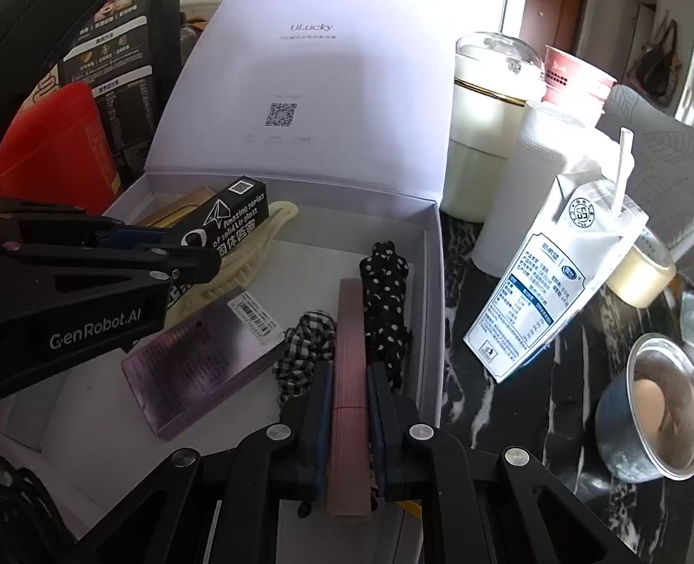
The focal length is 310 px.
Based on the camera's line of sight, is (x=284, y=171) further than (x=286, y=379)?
Yes

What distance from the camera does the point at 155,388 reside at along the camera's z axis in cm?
13.4

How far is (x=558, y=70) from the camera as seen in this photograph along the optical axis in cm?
20.6

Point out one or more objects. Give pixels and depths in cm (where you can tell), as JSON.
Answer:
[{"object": "milk carton", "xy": [555, 277], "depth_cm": 11.3}, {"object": "pink tube", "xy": [350, 348], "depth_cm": 13.0}, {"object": "open white box", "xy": [430, 267]}, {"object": "table", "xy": [549, 414], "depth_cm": 15.0}]

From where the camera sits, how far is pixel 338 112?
0.598ft

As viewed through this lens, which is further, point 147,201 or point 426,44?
point 147,201

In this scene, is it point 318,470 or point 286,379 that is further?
point 286,379

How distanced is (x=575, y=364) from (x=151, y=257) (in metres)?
0.253

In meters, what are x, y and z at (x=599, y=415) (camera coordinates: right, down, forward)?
(0.156, 0.081, 0.133)

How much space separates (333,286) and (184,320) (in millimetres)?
96

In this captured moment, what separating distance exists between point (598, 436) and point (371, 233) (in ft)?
0.664

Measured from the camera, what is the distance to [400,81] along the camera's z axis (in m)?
0.178

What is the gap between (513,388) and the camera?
0.533 feet

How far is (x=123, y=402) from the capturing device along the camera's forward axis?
0.456 ft

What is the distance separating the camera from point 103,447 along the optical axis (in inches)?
4.68

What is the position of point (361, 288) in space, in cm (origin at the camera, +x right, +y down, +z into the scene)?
(0.8, 0.4, 16.5)

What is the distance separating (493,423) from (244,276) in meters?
0.172

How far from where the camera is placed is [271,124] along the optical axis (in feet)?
0.613
